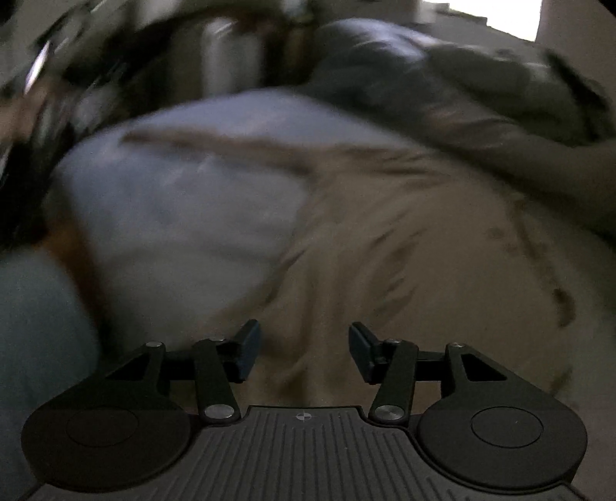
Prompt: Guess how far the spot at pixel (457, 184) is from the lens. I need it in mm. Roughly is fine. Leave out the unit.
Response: 530

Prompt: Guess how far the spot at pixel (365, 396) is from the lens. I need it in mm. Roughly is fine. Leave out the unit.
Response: 201

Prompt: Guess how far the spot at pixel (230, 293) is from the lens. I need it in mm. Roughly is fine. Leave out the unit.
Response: 254

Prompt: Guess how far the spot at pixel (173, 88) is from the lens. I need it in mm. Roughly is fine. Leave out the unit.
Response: 1160

